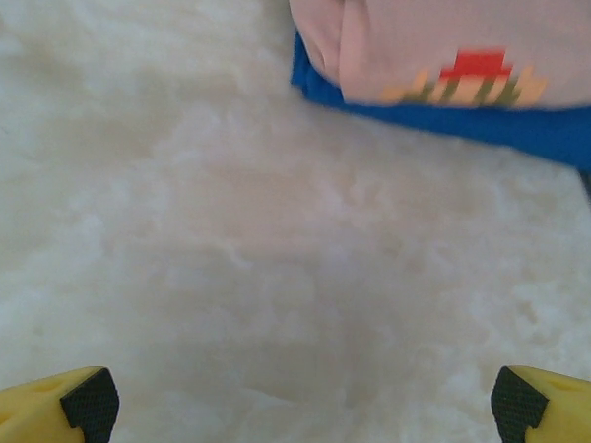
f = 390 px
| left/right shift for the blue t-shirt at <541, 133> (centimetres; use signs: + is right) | 14.7 |
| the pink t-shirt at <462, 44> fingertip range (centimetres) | 17.6 |
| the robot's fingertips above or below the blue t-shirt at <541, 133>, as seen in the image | below |
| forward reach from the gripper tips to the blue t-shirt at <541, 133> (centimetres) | 17.4 |
